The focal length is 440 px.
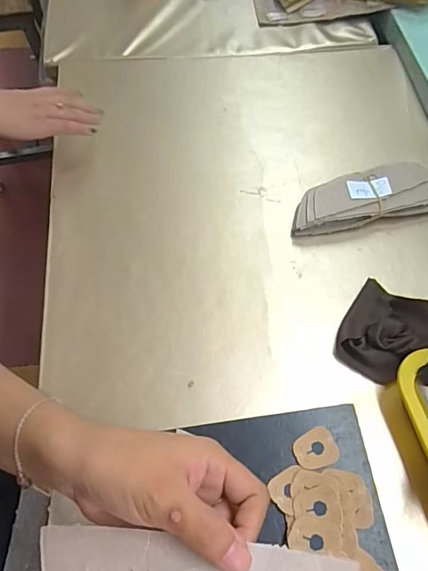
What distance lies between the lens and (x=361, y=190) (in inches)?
20.94

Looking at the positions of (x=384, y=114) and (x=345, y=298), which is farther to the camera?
(x=384, y=114)

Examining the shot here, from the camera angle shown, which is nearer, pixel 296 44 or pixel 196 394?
pixel 196 394

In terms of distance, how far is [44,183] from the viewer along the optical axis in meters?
1.451

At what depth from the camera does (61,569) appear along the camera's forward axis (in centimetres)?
23.1

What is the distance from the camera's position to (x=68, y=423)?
10.31 inches

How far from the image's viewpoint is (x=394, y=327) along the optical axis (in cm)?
45.2

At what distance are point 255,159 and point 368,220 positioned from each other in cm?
16.9

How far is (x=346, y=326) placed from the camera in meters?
0.460

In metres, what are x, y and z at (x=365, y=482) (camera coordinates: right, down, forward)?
(0.133, 0.173, 0.371)

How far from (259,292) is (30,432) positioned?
0.969ft

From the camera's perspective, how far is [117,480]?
0.229m

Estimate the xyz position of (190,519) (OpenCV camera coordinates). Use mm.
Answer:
(-11, 117, 213)

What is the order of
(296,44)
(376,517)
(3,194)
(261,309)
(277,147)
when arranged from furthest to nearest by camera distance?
1. (3,194)
2. (296,44)
3. (277,147)
4. (261,309)
5. (376,517)

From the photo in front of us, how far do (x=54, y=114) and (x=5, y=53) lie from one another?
1.385m

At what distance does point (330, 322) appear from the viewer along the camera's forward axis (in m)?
0.481

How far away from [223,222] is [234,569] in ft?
1.303

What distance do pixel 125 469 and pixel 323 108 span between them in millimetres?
575

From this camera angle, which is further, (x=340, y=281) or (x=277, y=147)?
(x=277, y=147)

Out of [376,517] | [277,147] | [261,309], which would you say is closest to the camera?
[376,517]

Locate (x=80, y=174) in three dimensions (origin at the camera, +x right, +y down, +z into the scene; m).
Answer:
(-0.172, -0.142, 0.594)

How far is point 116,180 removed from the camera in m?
0.590

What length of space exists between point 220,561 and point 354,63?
0.724 meters
